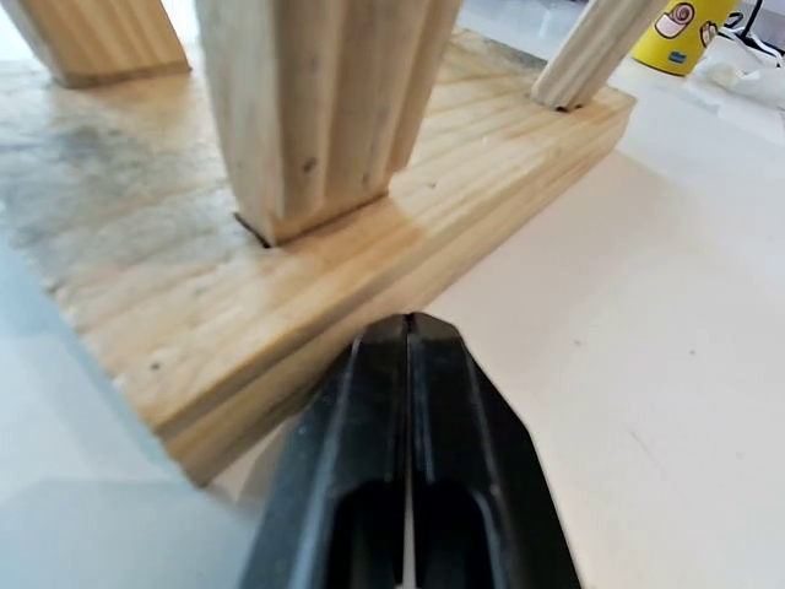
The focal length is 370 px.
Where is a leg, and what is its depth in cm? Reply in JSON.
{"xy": [608, 27], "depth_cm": 14.6}
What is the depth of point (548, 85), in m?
0.168
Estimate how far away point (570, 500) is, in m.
0.085
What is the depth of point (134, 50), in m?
0.118
